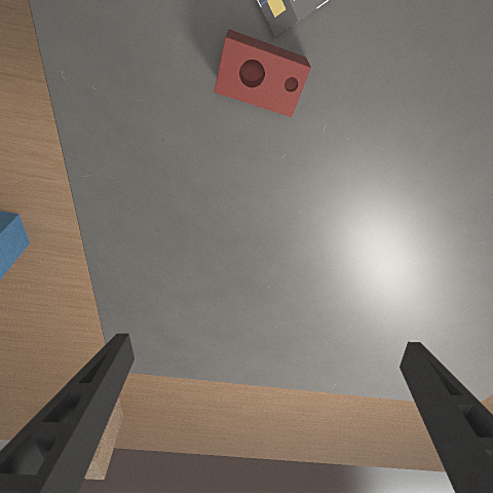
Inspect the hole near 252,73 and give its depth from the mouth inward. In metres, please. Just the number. 0.02
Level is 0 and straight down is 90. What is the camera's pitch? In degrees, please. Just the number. 48
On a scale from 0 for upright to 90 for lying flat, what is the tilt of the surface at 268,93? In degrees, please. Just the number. 90
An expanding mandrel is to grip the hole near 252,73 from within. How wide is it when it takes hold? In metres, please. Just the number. 0.02
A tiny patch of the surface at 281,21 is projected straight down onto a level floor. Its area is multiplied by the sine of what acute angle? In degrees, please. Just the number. 90
